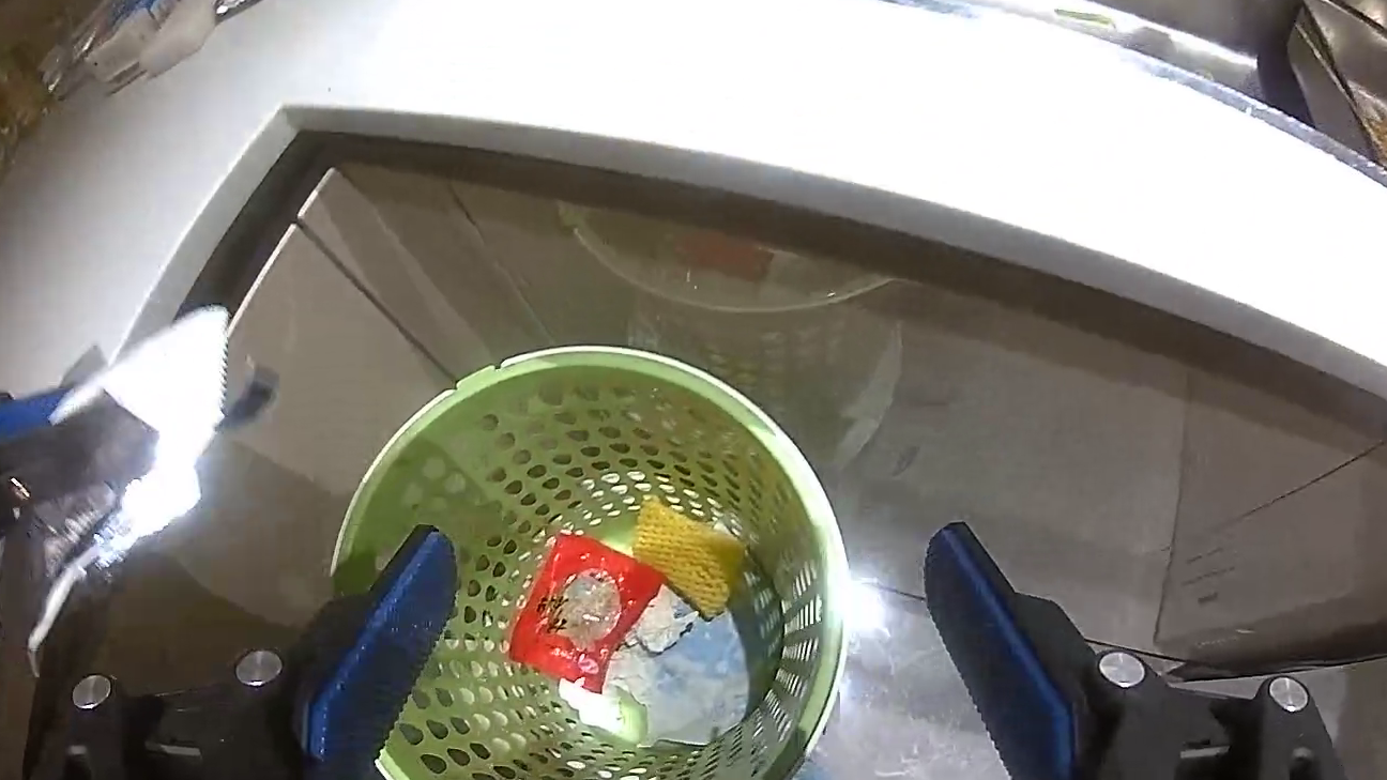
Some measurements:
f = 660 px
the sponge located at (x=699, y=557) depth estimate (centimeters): 50
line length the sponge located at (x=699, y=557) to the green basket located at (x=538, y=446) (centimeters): 17
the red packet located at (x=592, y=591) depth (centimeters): 50
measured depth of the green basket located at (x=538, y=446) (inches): 16
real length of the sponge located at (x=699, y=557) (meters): 0.09
